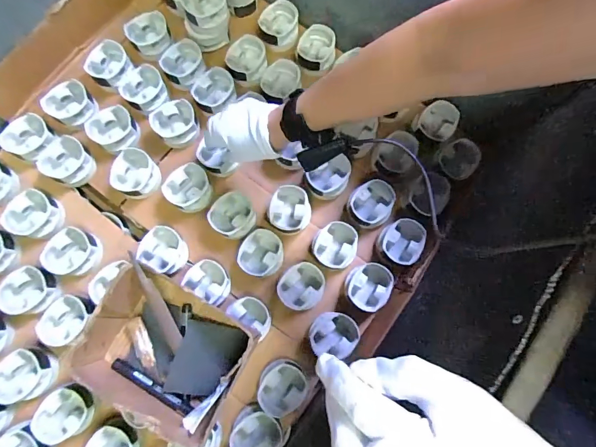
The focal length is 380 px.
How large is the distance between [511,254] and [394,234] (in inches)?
6.92

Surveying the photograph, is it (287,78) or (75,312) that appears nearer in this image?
(75,312)

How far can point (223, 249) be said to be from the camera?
0.68 m

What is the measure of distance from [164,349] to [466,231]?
50.1 centimetres

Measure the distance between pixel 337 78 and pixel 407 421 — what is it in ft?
1.05

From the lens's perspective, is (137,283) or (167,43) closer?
(137,283)

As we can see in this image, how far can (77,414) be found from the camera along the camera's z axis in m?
0.57

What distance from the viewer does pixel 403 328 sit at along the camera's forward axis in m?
0.61

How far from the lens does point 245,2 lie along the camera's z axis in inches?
28.20

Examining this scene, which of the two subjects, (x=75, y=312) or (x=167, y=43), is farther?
(x=167, y=43)

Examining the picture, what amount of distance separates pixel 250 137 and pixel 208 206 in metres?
0.21

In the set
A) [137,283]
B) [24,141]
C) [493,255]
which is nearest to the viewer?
[137,283]

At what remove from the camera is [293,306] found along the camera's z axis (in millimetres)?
617

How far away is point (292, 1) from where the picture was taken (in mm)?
714

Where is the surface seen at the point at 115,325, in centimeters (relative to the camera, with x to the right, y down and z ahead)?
(-26.2, 14.6, 54.7)

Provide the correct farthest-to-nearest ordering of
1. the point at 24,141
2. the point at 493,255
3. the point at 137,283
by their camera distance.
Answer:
the point at 24,141 > the point at 493,255 > the point at 137,283

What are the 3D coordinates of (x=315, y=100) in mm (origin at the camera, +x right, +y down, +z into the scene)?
(19, -135, 421)

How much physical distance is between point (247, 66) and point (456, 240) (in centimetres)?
47.7

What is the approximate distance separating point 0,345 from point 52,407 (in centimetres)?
13.1

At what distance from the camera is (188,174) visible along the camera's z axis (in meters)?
0.65

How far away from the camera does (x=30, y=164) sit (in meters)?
0.68

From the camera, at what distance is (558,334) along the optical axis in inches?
9.77

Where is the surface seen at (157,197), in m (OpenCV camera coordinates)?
(-0.244, -0.044, 0.660)
